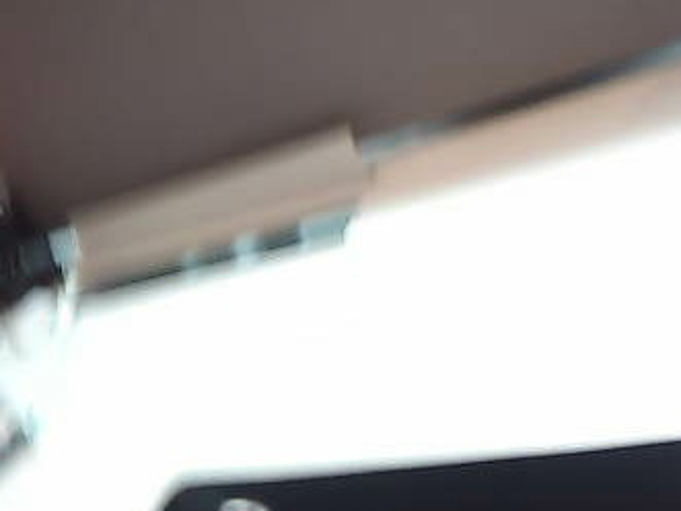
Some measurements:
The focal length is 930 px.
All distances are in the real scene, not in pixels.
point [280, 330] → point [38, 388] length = 25.9 centimeters
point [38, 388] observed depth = 82.8 centimeters
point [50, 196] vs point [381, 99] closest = Point [381, 99]
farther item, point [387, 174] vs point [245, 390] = Point [387, 174]
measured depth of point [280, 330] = 71.1 centimeters
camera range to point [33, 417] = 78.3 centimeters
